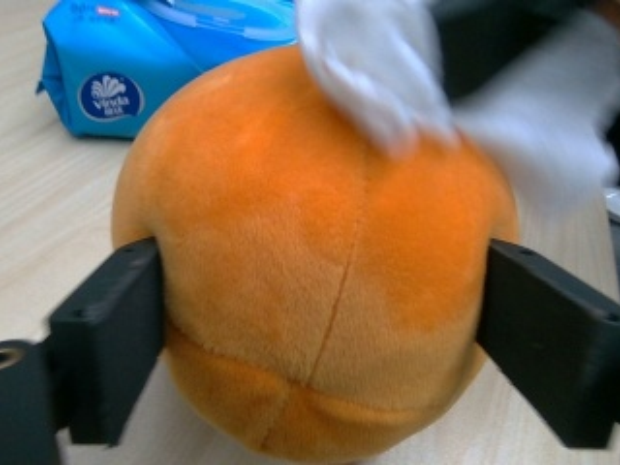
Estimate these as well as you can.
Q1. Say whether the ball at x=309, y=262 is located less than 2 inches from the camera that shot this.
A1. no

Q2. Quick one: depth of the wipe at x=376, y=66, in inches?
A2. roughly 2.8 inches

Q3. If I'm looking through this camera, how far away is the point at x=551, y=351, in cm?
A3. roughly 7.3 centimetres

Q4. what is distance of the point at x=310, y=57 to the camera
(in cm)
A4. roughly 6.9 centimetres

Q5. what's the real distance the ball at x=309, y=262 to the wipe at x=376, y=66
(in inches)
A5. roughly 1.4 inches

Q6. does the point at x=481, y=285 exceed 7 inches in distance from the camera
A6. no

